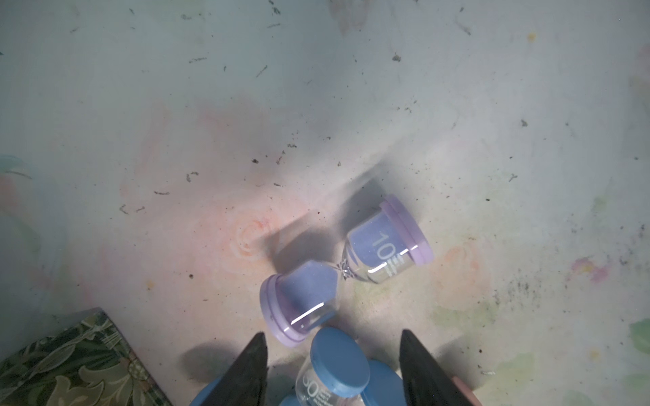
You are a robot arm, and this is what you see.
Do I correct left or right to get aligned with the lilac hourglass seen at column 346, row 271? right
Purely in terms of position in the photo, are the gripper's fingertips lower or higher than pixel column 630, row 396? higher
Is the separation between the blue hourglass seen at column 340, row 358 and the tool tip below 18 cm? yes
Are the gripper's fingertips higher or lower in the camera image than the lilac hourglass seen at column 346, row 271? lower
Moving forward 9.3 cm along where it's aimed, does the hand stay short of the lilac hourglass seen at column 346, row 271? no
